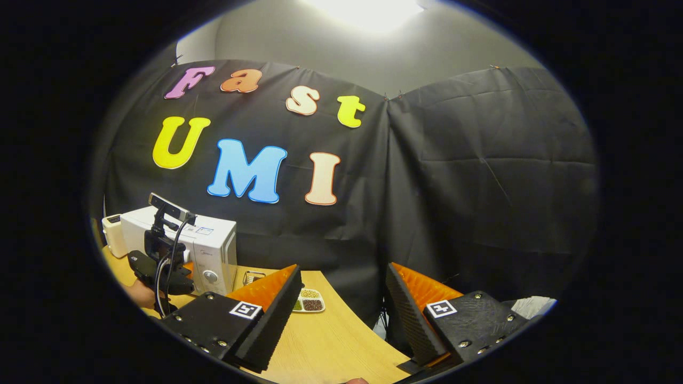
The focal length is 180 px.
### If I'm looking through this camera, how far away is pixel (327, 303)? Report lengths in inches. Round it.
Its depth is about 19 in.

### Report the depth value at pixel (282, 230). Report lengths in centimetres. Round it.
That's 77 cm.

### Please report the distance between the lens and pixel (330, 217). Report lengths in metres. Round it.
Approximately 0.88 m.

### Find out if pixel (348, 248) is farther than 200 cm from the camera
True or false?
False

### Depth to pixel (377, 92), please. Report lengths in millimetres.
About 1121 mm from the camera.

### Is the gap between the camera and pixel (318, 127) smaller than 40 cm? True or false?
False

